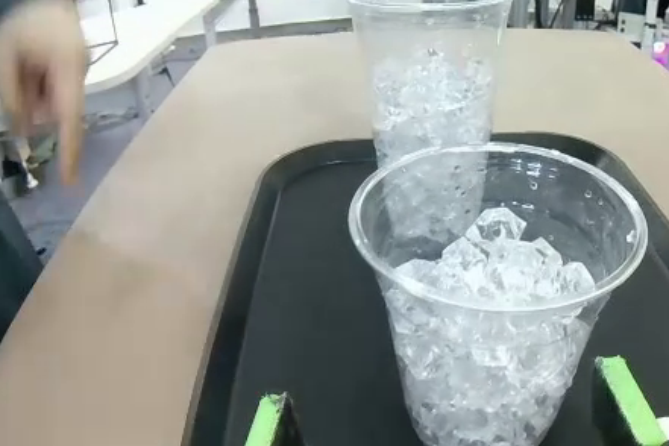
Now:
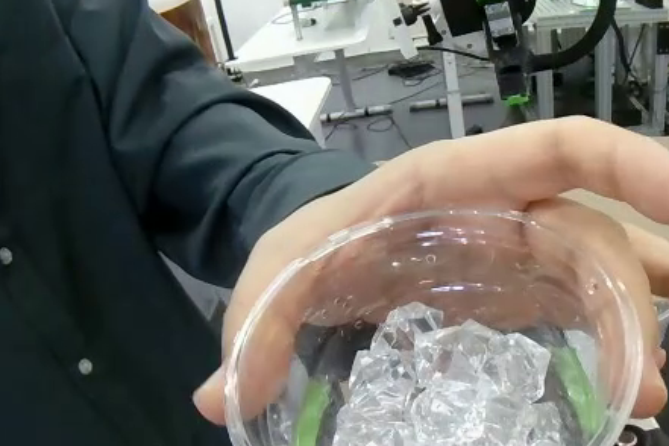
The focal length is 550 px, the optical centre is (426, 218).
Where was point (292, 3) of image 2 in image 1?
out of view
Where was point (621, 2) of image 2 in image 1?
out of view
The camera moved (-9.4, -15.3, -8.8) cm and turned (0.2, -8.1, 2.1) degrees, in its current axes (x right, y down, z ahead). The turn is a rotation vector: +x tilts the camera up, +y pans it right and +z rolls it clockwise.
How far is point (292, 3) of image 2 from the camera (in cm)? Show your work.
Match in image 1: out of view, so can't triangulate
Depth by eye: about 205.8 cm
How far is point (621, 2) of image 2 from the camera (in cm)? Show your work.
Match in image 1: out of view, so can't triangulate
Depth by eye: about 207.7 cm
